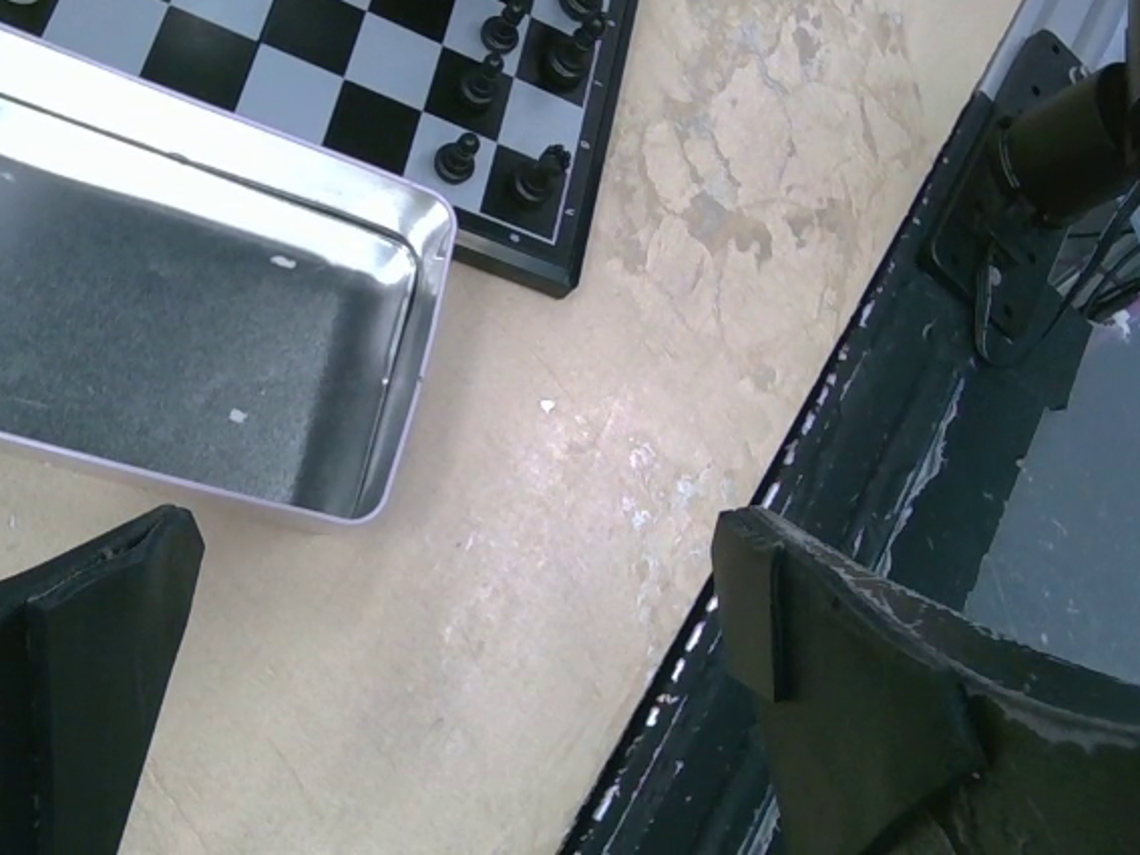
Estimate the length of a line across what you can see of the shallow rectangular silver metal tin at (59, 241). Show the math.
Physical size ≈ 11.9 cm
Endpoints: (3, 439), (108, 71)
Size in the image = √((108 - 3)² + (439 - 71)²) = 383 px
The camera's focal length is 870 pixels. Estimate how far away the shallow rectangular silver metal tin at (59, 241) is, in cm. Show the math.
Depth = focal length × physical size / size in the image = 870 × 11.9 / 383 = 27.0 cm
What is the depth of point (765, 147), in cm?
41.6
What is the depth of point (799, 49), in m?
0.44
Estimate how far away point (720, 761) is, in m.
0.33
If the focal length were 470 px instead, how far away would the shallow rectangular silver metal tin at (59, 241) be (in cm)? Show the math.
Depth = focal length × physical size / size in the image = 470 × 11.9 / 383 = 14.6 cm
